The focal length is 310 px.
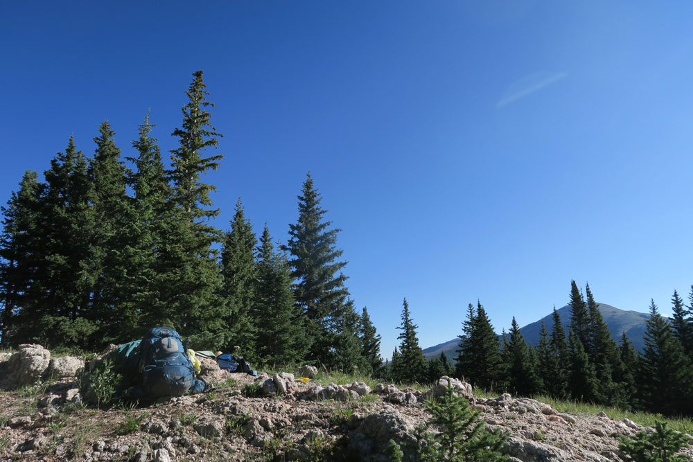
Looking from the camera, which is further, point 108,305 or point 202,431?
point 108,305

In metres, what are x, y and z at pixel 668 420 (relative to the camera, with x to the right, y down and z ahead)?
(8.64, 5.08, 8.41)

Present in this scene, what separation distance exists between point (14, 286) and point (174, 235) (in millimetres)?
14341

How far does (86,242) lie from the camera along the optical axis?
19469 mm

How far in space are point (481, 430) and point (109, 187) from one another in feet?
85.0

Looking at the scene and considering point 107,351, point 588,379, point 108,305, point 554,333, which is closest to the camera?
point 107,351

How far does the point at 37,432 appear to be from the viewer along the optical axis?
507 centimetres

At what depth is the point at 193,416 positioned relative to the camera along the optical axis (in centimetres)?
536

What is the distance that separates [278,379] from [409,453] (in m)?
3.10

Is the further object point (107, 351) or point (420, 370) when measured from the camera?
point (420, 370)

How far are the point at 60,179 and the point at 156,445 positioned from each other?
79.0ft

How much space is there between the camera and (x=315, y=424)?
207 inches

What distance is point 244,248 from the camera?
85.1ft

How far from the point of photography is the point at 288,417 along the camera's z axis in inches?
216

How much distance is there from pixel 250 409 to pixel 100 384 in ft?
9.56

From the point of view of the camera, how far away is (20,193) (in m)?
23.4

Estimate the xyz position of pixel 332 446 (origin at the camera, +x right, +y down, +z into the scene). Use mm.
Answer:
(-216, 3275, 4758)

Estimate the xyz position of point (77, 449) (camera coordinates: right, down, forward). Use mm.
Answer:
(-3869, 3145, 4512)

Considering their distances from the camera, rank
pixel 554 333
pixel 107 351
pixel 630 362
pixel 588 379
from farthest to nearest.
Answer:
pixel 554 333, pixel 630 362, pixel 588 379, pixel 107 351

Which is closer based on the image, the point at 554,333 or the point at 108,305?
the point at 108,305

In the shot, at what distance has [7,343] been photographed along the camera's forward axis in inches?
655

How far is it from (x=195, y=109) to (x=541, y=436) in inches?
761

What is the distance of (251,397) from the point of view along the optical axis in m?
6.20
